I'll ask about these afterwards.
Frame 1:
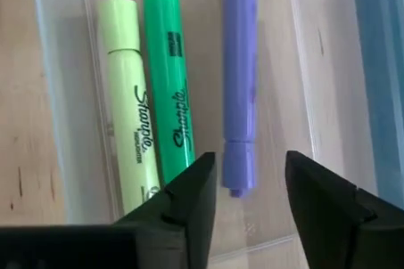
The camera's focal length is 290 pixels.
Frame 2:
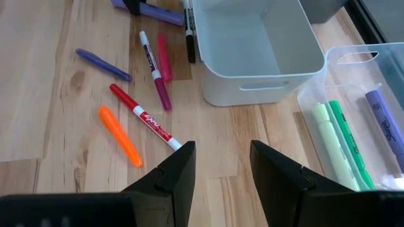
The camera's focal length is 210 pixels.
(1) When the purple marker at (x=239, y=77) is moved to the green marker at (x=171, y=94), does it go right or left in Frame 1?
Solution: Left
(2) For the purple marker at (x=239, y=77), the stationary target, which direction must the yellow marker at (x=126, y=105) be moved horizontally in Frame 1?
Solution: Right
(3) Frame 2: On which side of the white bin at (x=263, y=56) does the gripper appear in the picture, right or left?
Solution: Left
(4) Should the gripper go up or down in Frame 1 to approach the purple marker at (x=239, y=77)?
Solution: Up
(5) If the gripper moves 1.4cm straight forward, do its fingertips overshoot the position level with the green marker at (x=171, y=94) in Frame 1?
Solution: No
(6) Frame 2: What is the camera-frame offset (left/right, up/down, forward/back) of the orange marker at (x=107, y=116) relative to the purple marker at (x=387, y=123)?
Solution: Left by 36.5cm, then up by 1.0cm, then back by 3.4cm
